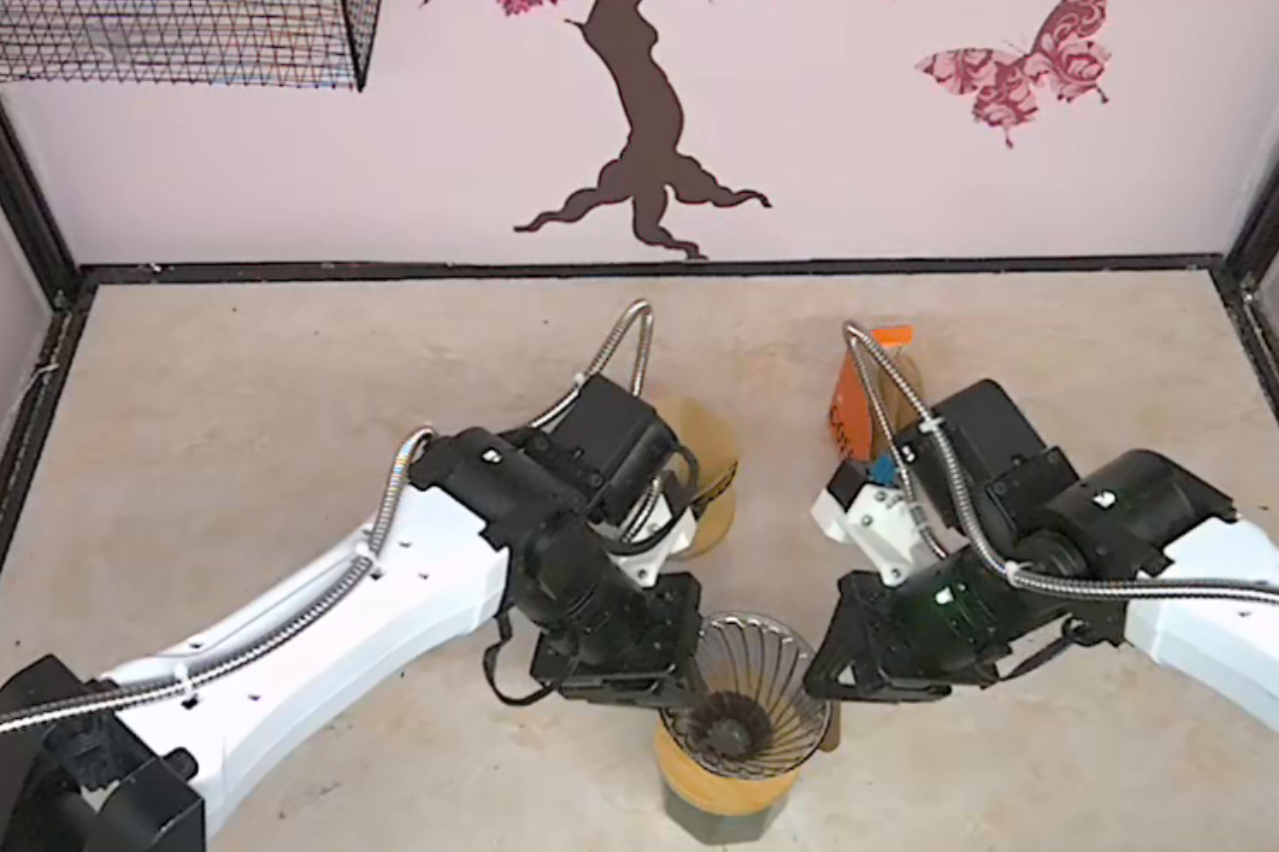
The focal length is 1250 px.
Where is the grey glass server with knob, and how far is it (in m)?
(719, 826), 0.859 m
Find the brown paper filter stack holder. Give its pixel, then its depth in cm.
(866, 413), 101.3 cm
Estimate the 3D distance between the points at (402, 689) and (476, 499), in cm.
41.8
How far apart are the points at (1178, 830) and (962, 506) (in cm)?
41.1
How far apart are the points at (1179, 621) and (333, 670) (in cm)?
36.2
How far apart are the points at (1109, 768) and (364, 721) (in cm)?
55.1
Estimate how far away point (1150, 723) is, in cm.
93.3
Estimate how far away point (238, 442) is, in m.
1.101
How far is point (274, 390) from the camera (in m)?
1.146
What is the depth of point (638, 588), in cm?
72.0
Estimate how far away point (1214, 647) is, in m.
0.533
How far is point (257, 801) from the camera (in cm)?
89.4
